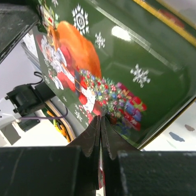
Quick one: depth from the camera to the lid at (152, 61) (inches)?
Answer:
Roughly 3.0 inches.
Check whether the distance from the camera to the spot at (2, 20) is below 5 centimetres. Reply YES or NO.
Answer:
NO
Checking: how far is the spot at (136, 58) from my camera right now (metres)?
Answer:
Its depth is about 0.083 metres.
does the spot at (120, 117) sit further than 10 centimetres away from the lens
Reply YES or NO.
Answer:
YES
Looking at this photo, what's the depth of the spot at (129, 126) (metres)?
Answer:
About 0.120 metres.
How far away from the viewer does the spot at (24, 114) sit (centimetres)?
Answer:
The spot at (24, 114) sits about 49.0 centimetres away.
